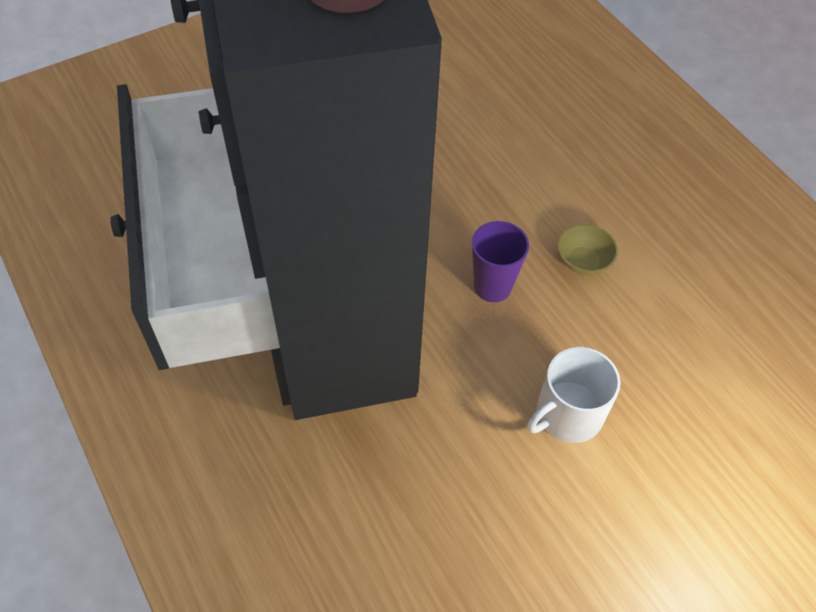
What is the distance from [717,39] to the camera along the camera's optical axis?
2.746 metres

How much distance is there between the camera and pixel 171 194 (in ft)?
3.754

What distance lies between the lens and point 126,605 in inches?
69.38

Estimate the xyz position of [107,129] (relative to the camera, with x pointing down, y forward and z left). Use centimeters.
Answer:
(-28.9, 142.3, 49.2)

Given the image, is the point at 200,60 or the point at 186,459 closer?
the point at 186,459

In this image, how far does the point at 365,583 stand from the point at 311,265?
0.405m

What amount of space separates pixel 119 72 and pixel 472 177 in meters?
0.641

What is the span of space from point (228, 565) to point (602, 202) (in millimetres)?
770

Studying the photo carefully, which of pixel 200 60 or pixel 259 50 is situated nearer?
pixel 259 50

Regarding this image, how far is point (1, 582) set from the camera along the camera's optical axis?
1782 millimetres

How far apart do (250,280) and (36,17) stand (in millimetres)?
2119

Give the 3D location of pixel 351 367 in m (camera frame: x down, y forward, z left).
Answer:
(0.075, 1.062, 0.069)

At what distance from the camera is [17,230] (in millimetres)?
1306

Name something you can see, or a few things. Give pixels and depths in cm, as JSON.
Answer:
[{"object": "bowl", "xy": [587, 249], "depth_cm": 130.4}]

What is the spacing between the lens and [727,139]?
56.67 inches

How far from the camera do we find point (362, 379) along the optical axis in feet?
3.588

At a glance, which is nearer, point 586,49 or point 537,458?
point 537,458

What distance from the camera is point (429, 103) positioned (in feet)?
2.366
